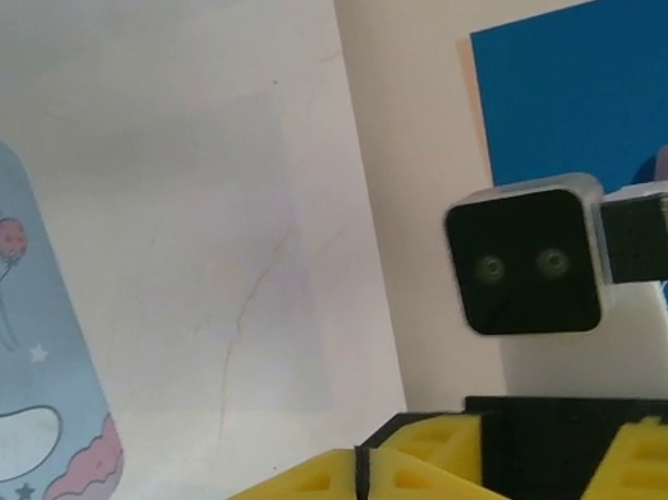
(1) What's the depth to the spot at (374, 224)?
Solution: 27.2 inches
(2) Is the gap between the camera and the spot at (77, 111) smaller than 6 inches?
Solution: No
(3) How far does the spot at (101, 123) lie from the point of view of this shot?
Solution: 12.7 inches
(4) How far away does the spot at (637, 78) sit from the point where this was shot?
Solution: 21.9 inches
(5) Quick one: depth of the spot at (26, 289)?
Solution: 7.4 inches
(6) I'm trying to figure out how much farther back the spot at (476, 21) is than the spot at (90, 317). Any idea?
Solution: 12.2 inches
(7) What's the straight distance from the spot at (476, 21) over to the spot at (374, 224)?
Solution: 9.6 inches
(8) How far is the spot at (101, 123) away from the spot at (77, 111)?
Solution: 0.6 inches
